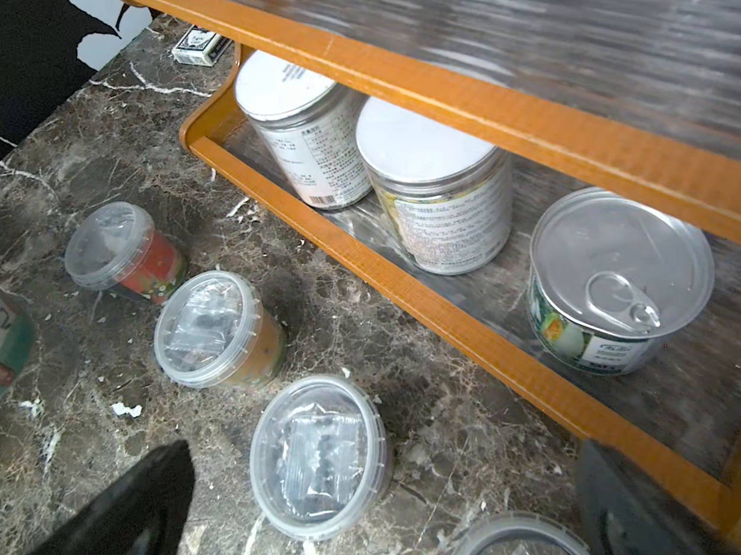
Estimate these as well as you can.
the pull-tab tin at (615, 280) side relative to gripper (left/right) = right
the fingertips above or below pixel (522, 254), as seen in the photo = below
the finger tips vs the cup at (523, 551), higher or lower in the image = higher
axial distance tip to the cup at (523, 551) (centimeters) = 2.7
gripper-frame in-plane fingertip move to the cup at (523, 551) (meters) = right: 0.057 and down: 0.089
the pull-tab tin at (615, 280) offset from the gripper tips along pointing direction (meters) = 0.092
